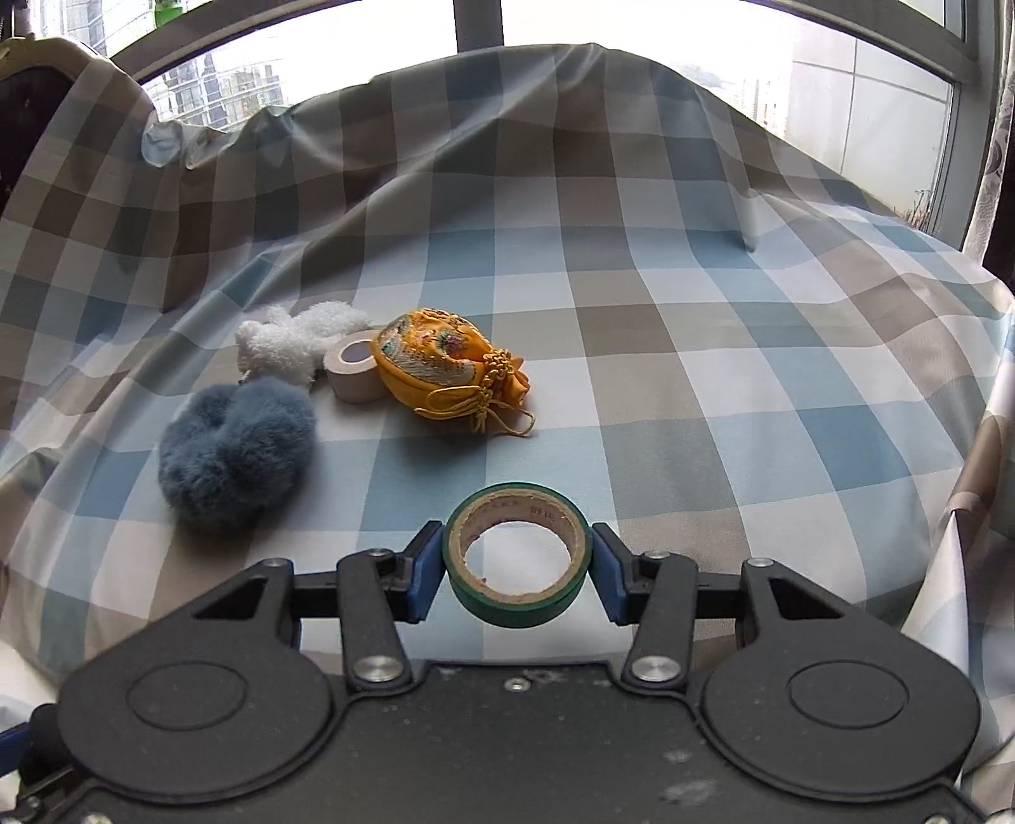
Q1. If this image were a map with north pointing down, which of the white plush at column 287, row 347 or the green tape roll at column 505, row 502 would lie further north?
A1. the green tape roll

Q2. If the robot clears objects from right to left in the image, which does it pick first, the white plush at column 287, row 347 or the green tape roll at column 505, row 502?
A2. the green tape roll

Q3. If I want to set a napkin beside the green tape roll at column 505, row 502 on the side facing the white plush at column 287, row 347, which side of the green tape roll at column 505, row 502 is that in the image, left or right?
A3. left

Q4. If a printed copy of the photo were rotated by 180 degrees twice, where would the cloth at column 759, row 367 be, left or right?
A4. right

